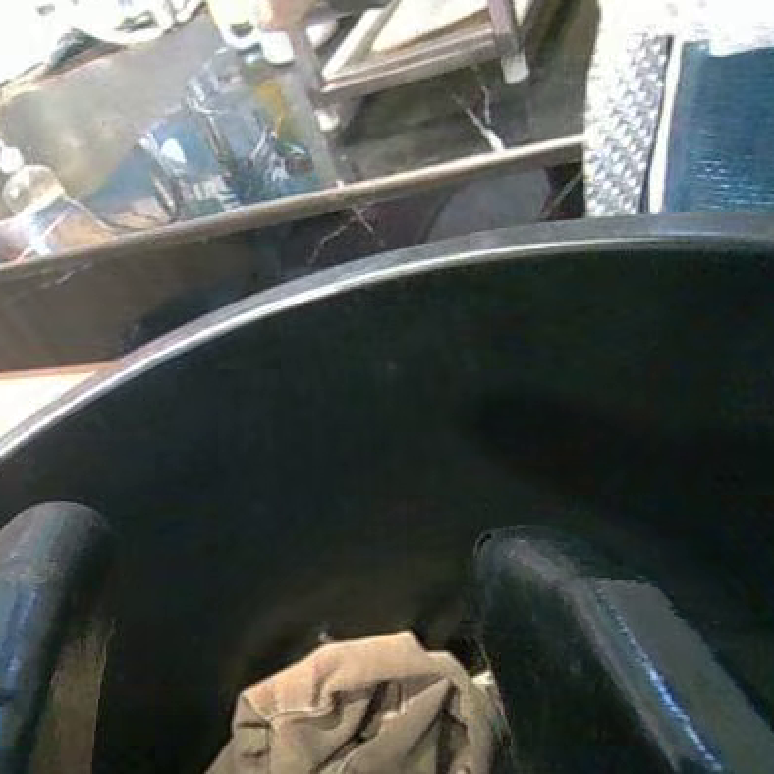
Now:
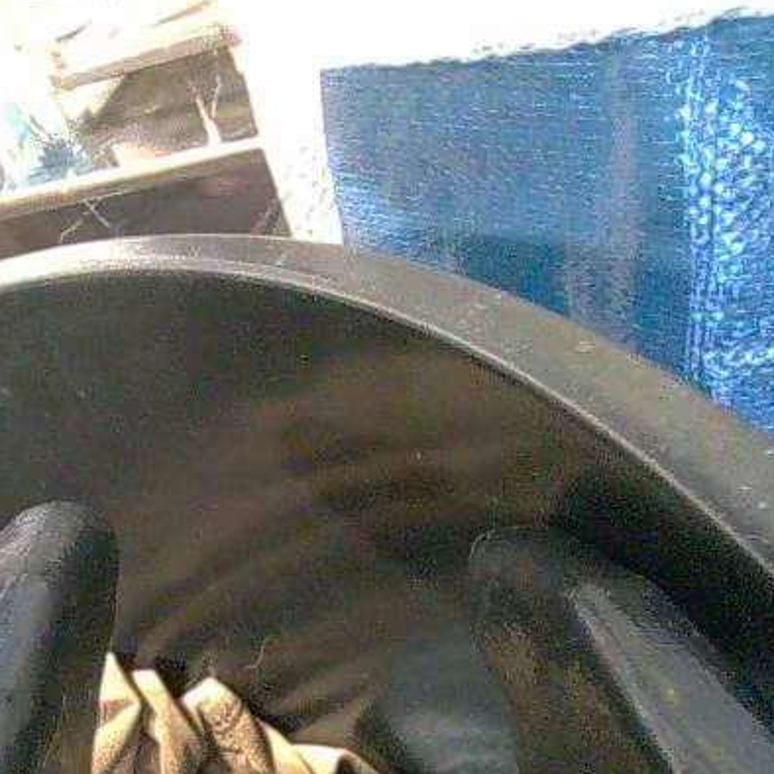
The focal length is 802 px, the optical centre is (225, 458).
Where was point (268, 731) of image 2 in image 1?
hidden
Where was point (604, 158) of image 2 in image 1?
out of view
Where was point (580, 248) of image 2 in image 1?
out of view
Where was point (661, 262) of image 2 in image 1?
out of view
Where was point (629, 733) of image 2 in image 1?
on the gripper
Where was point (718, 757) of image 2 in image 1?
on the gripper
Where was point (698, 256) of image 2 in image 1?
out of view
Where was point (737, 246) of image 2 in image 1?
out of view
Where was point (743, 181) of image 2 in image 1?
out of view
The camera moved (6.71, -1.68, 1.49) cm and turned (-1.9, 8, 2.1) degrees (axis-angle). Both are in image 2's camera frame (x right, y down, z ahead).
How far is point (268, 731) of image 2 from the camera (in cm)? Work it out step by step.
In image 1: hidden, so can't triangulate
Estimated depth ≈ 30.6 cm
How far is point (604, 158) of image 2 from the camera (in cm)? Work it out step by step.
In image 1: out of view, so can't triangulate
Estimated depth ≈ 18.0 cm
